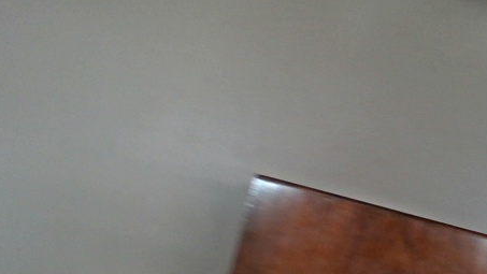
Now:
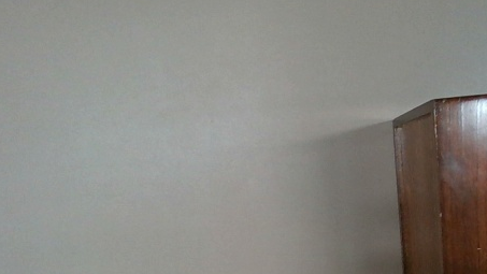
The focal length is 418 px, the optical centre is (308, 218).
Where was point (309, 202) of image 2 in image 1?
[194, 237]
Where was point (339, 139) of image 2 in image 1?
[242, 189]
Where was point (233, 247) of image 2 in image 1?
[114, 252]
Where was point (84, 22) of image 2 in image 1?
[71, 13]
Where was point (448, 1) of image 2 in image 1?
[388, 98]
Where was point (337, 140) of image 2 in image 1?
[239, 189]
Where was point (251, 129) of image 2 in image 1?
[168, 151]
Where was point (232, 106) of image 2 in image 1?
[161, 126]
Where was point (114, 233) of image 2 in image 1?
[22, 199]
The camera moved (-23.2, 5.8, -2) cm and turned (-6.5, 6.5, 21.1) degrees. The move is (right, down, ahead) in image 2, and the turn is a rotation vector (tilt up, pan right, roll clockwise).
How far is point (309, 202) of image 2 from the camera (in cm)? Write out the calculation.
In image 1: (194, 237)
Lens distortion: small
Corrected for the turn = (194, 237) rotated by (6.5, -6.5, -21.1) degrees = (149, 240)
Shift in x = 149 - 309 = -160 px
Pixels from centre = 149 - 308 = -159 px
Depth = (focal length × move right - pixels from centre × move ahead) / shift = (418 × (-23.2) - (-159) × (-2)) / (-160) = (-9697.6 - 318) / (-160) = -10015.6 / (-160) = 62.6 cm
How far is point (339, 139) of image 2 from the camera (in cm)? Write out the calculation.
In image 1: (242, 189)
Lens distortion: small
Corrected for the turn = (242, 189) rotated by (6.5, -6.5, -21.1) degrees = (177, 176)
Shift in x = 177 - 339 = -162 px
Pixels from centre = 177 - 308 = -131 px
Depth = (focal length × move right - pixels from centre × move ahead) / shift = (418 × (-23.2) - (-131) × (-2)) / (-162) = (-9697.6 - 262) / (-162) = -9959.6 / (-162) = 61.5 cm
